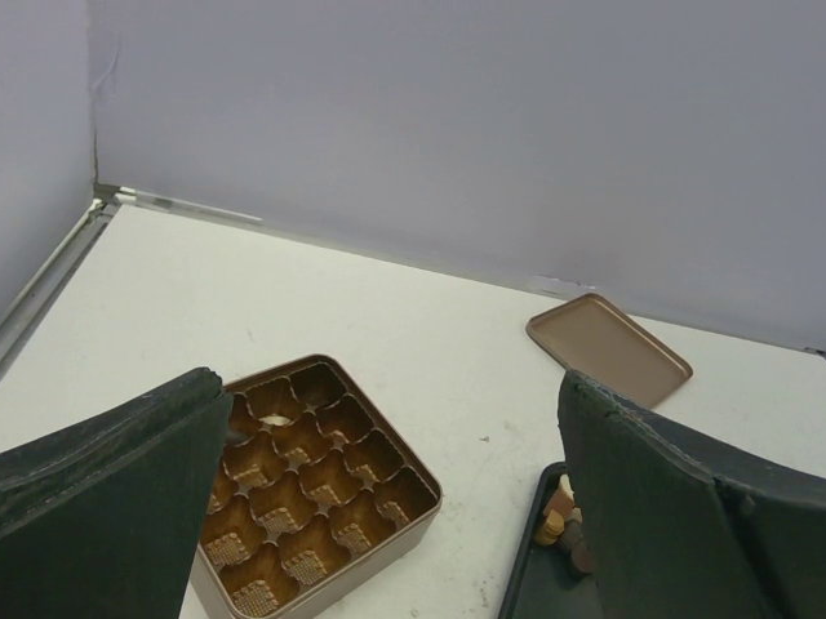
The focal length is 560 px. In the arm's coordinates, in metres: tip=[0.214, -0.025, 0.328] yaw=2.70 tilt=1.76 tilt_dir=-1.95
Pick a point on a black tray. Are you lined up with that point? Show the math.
Black tray: at (547, 593)
Where the gripper would land if lowered straight down: below the image
Gap right in the image ~ 0.226 m
Gap up in the image ~ 0.112 m
Image right, in the arm's axes = (cos(yaw), sin(yaw)) = (cos(2.70), sin(2.70)) = (-0.904, 0.427)
Image up, in the arm's axes = (-sin(yaw), cos(yaw)) = (-0.427, -0.904)
Move = gap right * image right + gap up * image up = 0.226 * (-0.904, 0.427) + 0.112 * (-0.427, -0.904) = (-0.252, -0.005) m
New position = tip + move = (0.214, -0.025) + (-0.252, -0.005) = (-0.038, -0.030) m
Distance to move = sqrt((-0.252)**2 + (-0.005)**2) = 0.252 m
Lined up (within 0.02 m)? 0.252 >= 0.02, so no
